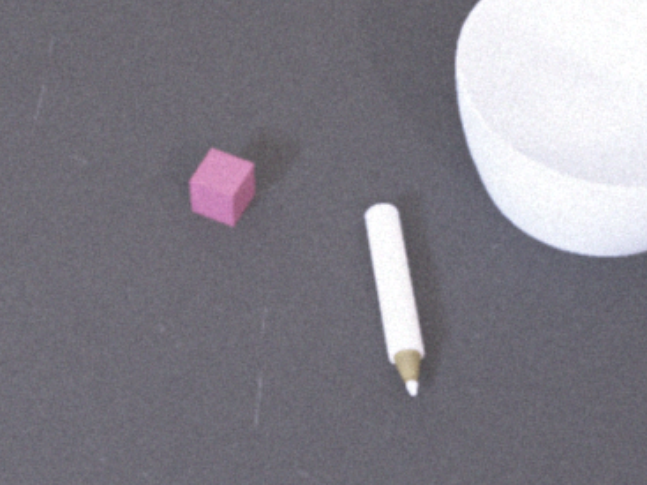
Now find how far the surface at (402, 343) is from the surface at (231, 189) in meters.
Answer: 0.104 metres.
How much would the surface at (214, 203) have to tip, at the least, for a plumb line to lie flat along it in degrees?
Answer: 0 degrees.
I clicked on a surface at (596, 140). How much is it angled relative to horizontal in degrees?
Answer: 0 degrees.
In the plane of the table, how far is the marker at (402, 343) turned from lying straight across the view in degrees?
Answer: 83 degrees.
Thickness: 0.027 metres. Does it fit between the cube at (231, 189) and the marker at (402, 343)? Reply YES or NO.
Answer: YES.
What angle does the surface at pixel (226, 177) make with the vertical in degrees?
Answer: 90 degrees.
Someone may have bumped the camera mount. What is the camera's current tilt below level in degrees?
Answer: 53 degrees.
